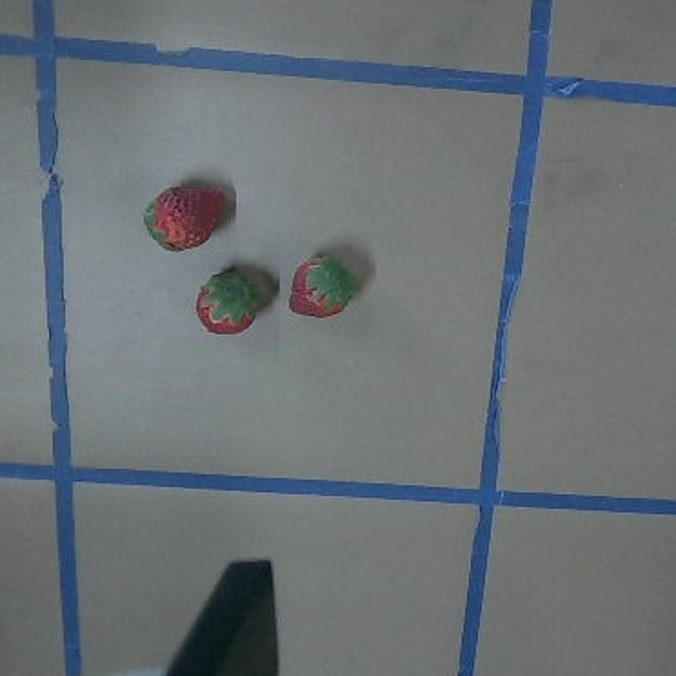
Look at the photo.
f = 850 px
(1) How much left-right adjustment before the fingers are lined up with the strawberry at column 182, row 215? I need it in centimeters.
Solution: left 15.1 centimetres
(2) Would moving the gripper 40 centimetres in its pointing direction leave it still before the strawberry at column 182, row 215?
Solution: no
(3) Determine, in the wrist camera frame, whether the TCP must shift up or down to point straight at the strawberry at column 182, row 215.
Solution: up
